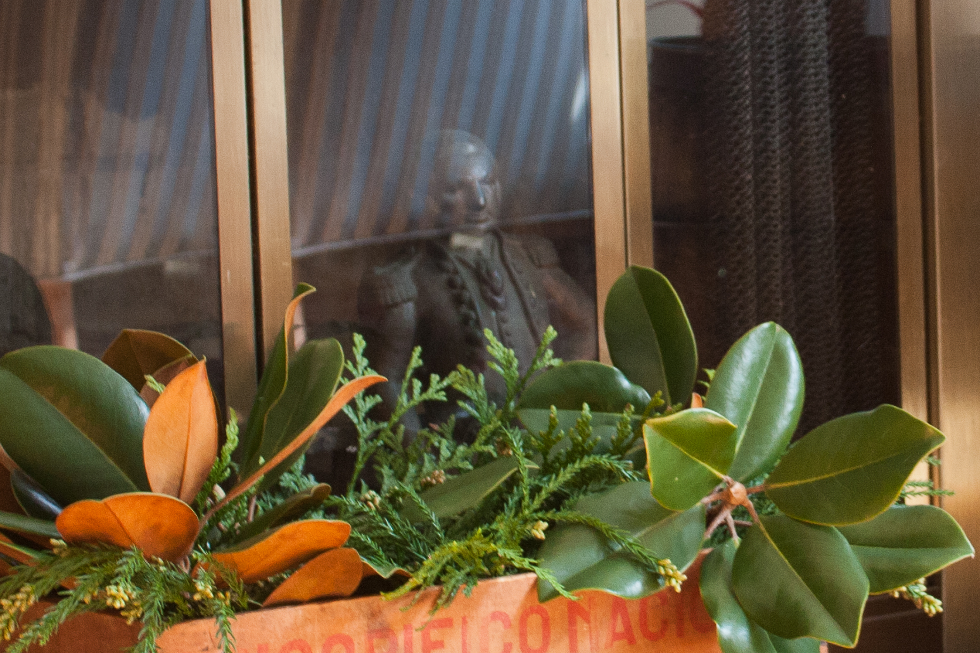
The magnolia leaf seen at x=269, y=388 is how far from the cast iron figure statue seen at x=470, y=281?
1.0 ft
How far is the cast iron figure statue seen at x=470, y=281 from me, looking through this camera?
5.5 ft
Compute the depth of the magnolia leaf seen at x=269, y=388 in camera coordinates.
4.7 ft
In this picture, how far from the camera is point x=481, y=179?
5.5 ft
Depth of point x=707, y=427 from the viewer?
4.4 ft
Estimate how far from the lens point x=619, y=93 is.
5.7 ft
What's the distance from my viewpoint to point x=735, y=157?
5.9 ft
